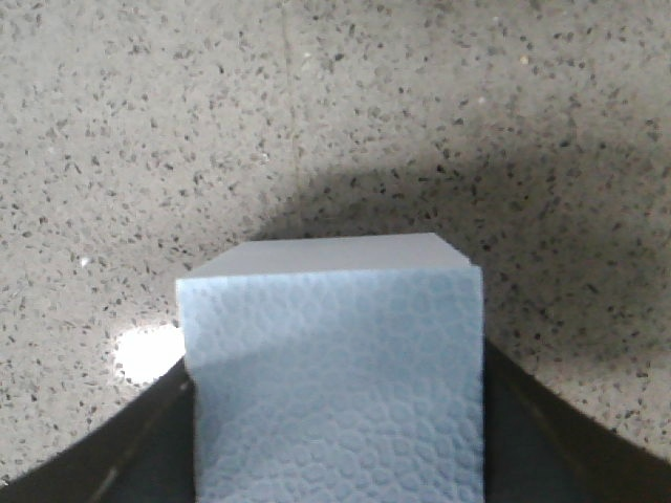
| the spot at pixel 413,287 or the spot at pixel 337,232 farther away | The spot at pixel 337,232. |
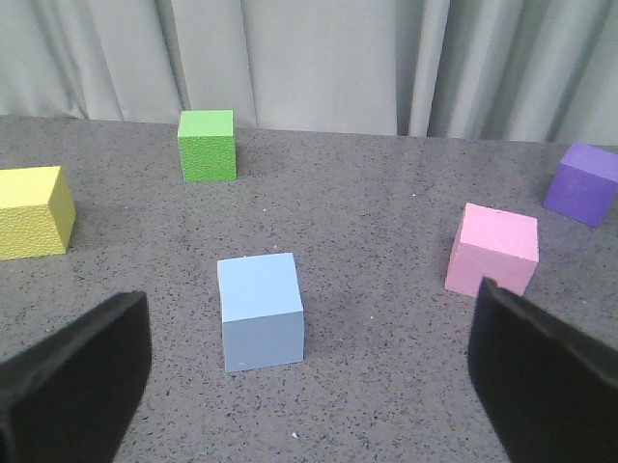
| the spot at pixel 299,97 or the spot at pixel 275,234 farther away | The spot at pixel 299,97. |
